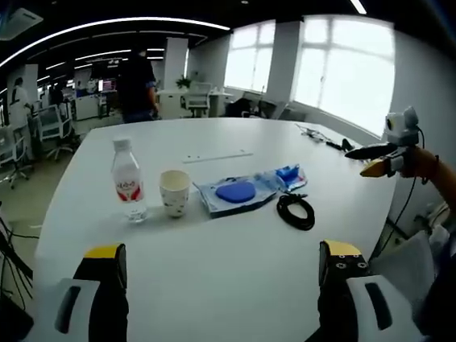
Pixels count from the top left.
Determine the physical width of the cup located at x=174, y=181. A rough figure will do.
5 centimetres

Which sits in front relative to the camera, the bottle or the cup located at x=174, y=181?
the bottle

Between the cup located at x=174, y=181 and the bottle located at x=126, y=171, what's the distance? A rough figure will do.
12 centimetres

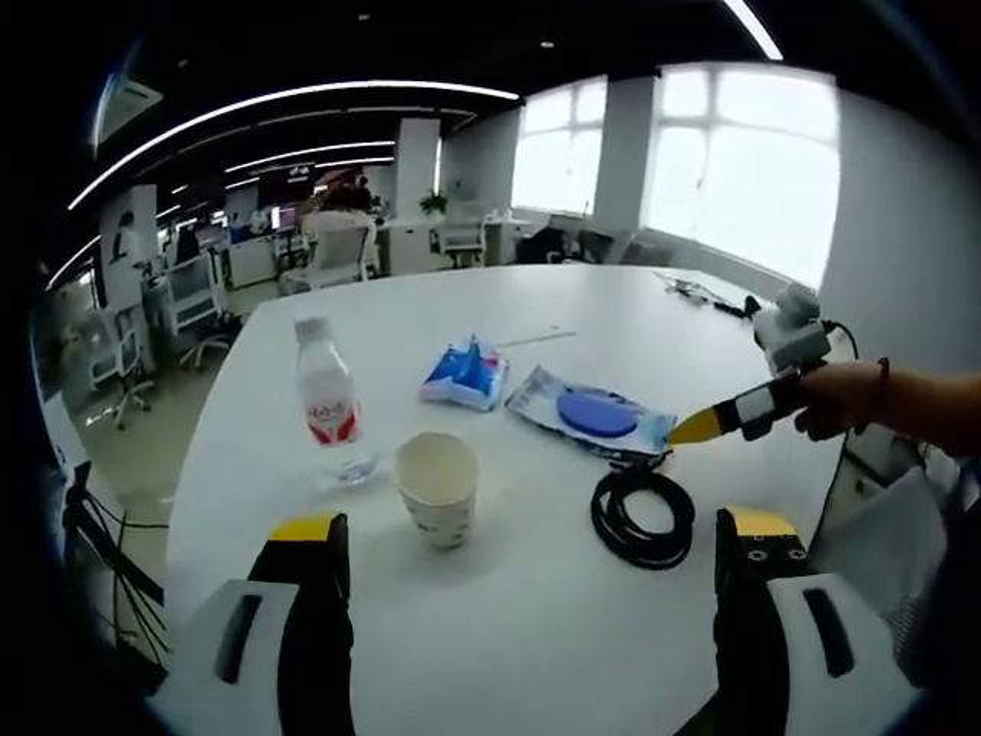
Which sits in front relative to the camera, the blue tissue pack located at x=468, y=376 or the paper cup?
the paper cup

Between the paper cup located at x=437, y=468 and the bottle located at x=325, y=384, what's the distance? A rough figure will do.
11 centimetres

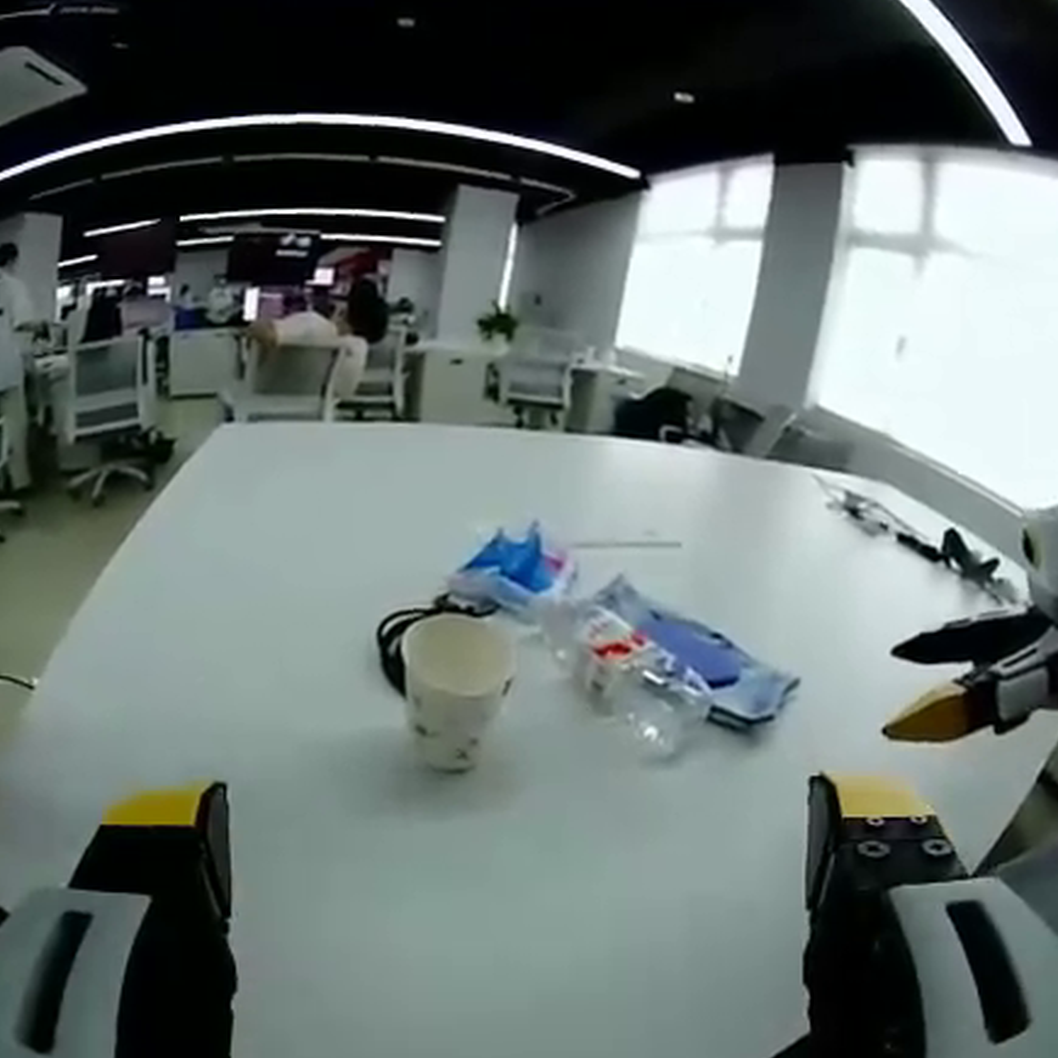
Which sits in front relative to the camera, the white paper cup or the blue tissue pack located at x=752, y=691?
the white paper cup

Between the blue tissue pack located at x=752, y=691 and the white paper cup located at x=460, y=660, what's the distance? A rough figure will do.
26 centimetres

